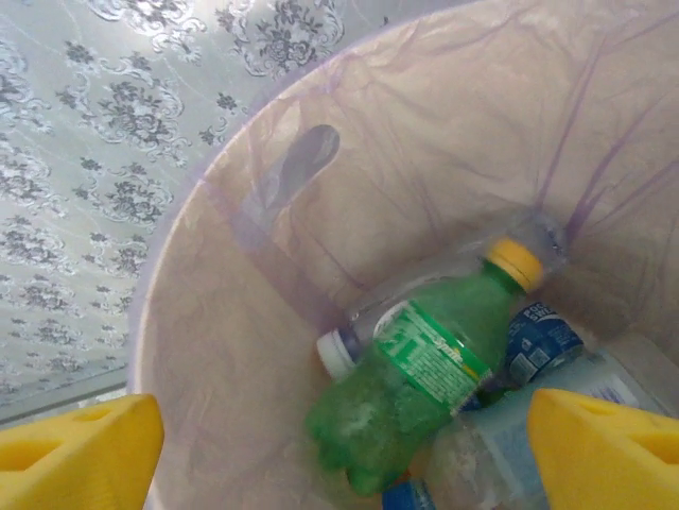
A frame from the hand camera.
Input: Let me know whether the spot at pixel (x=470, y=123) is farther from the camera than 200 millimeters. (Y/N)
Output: Y
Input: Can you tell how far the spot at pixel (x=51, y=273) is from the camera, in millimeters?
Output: approximately 395 millimeters
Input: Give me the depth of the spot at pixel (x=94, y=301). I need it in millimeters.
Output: approximately 443 millimeters
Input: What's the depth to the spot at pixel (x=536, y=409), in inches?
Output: approximately 3.6 inches
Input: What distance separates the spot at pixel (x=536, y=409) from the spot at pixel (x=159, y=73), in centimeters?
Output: approximately 27.2 centimeters
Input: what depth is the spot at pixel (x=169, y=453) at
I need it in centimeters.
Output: approximately 14.1 centimeters
